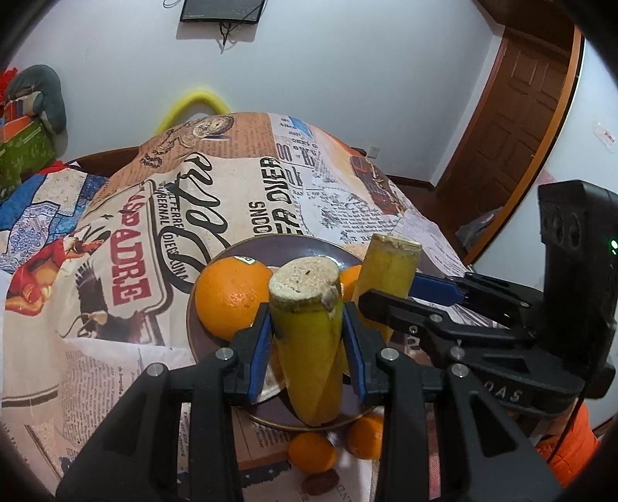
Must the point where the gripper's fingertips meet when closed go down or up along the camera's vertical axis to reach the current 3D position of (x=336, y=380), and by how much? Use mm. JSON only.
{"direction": "down", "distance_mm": 38}

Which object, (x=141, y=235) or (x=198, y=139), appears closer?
(x=141, y=235)

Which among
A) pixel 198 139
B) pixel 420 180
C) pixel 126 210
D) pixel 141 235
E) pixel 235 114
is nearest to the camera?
pixel 141 235

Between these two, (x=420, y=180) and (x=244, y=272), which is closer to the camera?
(x=244, y=272)

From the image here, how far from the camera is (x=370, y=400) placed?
6.4cm

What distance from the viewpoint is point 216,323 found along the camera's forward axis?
144mm

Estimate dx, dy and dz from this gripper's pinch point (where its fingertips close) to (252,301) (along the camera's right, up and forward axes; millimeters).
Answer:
(-38, 1, 19)

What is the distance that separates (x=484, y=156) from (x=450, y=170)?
0.41 meters

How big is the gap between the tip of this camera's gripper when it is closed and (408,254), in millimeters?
68

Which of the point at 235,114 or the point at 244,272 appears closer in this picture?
the point at 244,272

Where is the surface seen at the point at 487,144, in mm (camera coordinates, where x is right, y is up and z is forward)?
(1506, 888, 1454)

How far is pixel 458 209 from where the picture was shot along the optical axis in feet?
6.12

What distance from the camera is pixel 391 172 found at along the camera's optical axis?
1901 mm

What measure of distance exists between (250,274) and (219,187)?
226 millimetres

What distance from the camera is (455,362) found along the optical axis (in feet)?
0.23

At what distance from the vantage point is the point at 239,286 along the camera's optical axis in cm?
15.2

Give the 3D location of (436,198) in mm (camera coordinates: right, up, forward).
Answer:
(1246, 498, 2075)

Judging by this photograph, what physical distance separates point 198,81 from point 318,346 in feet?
4.46

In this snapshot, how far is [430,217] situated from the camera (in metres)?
1.77

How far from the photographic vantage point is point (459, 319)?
0.849ft

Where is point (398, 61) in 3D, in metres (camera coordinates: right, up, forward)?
(0.588, 1.244, 1.132)

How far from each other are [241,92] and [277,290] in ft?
4.41

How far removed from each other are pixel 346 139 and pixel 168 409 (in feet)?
5.61

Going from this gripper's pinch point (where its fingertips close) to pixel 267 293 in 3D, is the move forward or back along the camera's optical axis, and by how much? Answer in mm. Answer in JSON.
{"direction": "forward", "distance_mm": 27}

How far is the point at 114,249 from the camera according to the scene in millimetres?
181

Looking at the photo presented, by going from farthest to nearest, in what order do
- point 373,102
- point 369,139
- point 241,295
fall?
point 369,139 → point 373,102 → point 241,295

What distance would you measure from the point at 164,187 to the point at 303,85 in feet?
4.04
